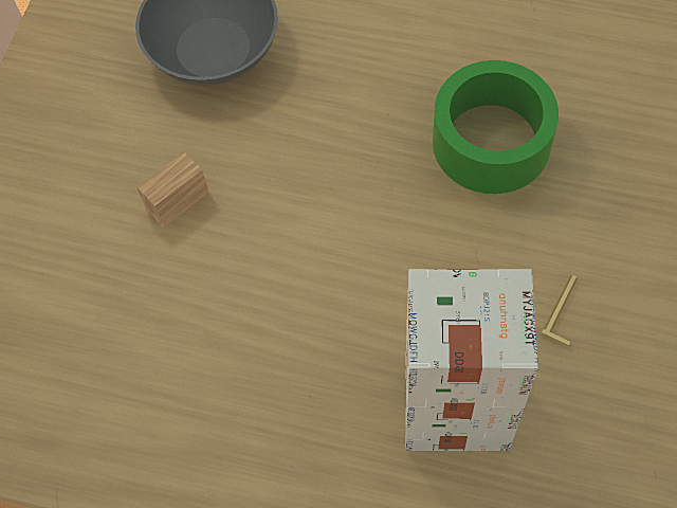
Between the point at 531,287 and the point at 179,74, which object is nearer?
the point at 531,287

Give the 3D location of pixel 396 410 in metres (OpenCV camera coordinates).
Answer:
(0.044, 0.118, 0.820)

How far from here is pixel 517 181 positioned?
885mm

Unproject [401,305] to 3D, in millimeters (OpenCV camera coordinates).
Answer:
(50, 41, 857)

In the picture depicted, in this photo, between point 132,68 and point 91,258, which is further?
point 132,68

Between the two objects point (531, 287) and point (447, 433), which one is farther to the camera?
point (447, 433)

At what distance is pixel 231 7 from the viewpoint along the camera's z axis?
0.981 m

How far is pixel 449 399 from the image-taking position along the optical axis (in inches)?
27.42

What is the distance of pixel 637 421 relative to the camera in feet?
2.648

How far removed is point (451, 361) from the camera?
645mm

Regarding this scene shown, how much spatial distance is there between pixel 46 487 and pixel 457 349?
0.348 metres

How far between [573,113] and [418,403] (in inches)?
13.68

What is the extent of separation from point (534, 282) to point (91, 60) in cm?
44.1

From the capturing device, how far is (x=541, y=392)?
0.821m

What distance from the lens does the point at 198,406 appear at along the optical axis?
0.828m

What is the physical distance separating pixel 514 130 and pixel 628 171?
0.102 metres

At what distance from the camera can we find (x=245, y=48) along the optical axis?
969 millimetres
